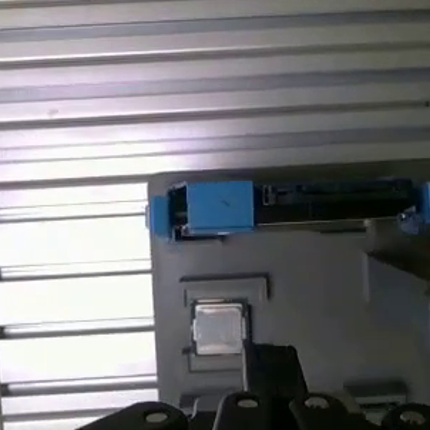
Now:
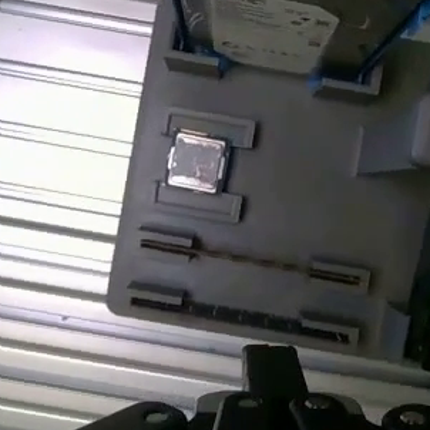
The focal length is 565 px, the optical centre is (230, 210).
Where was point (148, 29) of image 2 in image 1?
[144, 207]
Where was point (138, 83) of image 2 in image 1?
[145, 260]
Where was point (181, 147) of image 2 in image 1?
[202, 318]
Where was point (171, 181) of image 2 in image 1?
[200, 351]
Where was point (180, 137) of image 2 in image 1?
[198, 309]
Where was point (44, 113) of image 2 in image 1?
[64, 307]
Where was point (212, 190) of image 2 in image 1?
[240, 350]
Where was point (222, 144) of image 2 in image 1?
[240, 306]
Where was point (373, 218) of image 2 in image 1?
[394, 337]
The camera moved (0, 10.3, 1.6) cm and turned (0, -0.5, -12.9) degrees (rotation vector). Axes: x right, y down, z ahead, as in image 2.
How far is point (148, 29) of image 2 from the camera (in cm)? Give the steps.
In image 1: (144, 207)
Lens distortion: small
Corrected for the turn = (144, 207) rotated by (0, 0.5, 12.9) degrees = (152, 188)
Shift in y = 188 - 29 = 159 px
Pixels from centre = 188 - 210 = -22 px
Depth = (focal length × move down - pixels from centre × move ahead) / shift = (565 × 10.3 - (-22) × 1.6) / 159 = (5819.5 - (-35.2)) / 159 = 5854.7 / 159 = 36.8 cm
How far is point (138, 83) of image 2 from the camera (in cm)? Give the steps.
In image 1: (145, 260)
Lens distortion: small
Corrected for the turn = (145, 260) rotated by (0, 0.5, 12.9) degrees = (141, 240)
Shift in y = 240 - 83 = 157 px
Pixels from centre = 240 - 210 = 30 px
Depth = (focal length × move down - pixels from centre × move ahead) / shift = (565 × 10.3 - 30 × 1.6) / 157 = (5819.5 - 48) / 157 = 5771.5 / 157 = 36.8 cm
